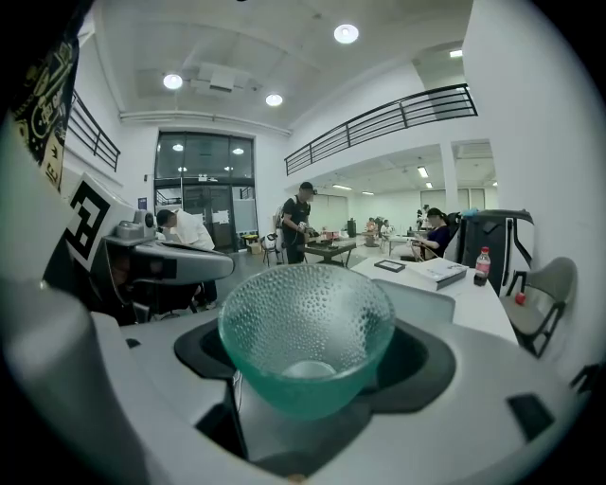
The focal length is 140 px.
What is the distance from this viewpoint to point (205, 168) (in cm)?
402.5

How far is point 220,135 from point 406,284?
6546 millimetres

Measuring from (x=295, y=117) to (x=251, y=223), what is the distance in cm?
441.4

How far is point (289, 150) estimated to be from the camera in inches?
213.50

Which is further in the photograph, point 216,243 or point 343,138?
point 216,243

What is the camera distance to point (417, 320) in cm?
31.4

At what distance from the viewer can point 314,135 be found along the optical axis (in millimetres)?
4234

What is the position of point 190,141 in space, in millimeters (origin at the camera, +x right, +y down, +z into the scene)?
(-3971, -3384, 3520)

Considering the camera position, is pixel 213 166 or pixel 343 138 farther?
pixel 213 166

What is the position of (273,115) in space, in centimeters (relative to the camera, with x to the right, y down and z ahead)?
(-121.1, -452.5, 413.4)

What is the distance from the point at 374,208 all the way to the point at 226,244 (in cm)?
628.6

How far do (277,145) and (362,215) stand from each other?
4874 mm

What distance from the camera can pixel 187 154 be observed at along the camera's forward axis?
3.53 meters

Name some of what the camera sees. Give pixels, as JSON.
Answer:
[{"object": "cup", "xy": [305, 327]}]

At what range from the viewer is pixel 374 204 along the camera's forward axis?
19.794 ft

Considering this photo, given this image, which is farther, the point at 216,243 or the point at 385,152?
the point at 216,243

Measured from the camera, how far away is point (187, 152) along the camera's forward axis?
11.535 ft

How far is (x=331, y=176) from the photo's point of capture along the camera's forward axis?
448.9 cm
